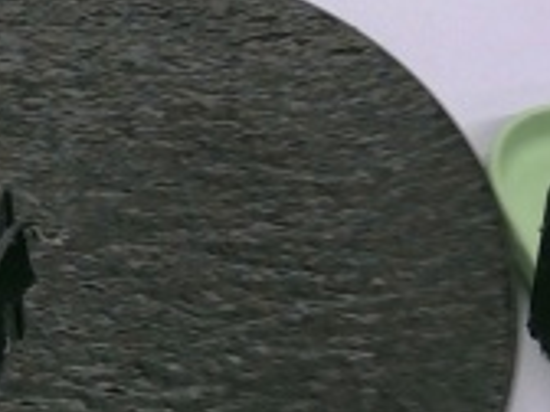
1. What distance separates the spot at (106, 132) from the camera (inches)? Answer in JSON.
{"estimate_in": 8.5}
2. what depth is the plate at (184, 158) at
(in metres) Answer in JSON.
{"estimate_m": 0.213}
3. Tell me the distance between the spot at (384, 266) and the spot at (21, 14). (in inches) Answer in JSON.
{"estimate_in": 5.6}
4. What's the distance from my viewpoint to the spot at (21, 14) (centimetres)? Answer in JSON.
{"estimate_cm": 22.7}
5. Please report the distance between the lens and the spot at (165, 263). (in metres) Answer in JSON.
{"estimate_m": 0.194}
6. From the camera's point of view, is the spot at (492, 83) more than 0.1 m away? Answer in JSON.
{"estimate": true}
